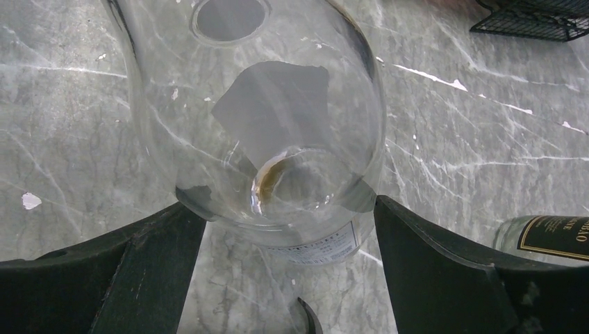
the wine bottle at (540,238) lateral offset from the fingertips: 9 in to the right.
the wine bottle at (540,238) axial distance ahead of gripper: 2 in.
